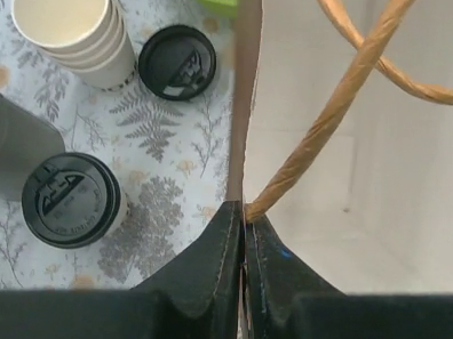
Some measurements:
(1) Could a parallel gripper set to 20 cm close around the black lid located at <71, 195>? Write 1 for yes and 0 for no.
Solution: 1
